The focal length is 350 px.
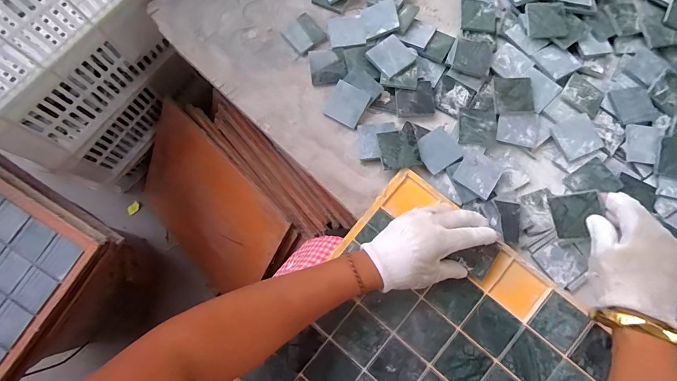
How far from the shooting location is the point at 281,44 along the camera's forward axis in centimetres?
49.9

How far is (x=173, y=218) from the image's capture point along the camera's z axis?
0.812 meters

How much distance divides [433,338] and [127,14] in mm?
643

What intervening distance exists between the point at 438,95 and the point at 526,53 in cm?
13.7

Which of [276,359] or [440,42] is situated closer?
[276,359]

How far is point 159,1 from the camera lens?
1.627 ft

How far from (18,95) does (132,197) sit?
1.346ft

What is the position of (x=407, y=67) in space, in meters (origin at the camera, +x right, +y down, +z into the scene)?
(0.091, -0.163, 0.470)

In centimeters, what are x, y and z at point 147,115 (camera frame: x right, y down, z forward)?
(-40.1, -15.9, 74.7)

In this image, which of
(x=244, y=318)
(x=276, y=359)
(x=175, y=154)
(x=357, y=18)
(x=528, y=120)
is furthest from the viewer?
(x=175, y=154)

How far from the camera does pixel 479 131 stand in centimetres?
45.7

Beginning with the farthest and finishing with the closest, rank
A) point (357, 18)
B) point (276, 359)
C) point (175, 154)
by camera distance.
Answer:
point (175, 154), point (357, 18), point (276, 359)

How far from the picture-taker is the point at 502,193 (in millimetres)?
439

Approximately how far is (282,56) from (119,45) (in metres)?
0.296

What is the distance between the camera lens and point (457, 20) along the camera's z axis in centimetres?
51.5

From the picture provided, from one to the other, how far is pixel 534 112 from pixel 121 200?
87.4 centimetres

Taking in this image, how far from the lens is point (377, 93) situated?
0.475 meters

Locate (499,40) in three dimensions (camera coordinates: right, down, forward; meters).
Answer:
(0.229, -0.213, 0.505)

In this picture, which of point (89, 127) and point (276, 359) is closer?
point (276, 359)

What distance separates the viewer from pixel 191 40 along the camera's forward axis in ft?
1.619

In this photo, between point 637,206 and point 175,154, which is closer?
point 637,206

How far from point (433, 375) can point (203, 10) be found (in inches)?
21.89

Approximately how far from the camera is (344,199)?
0.448 meters
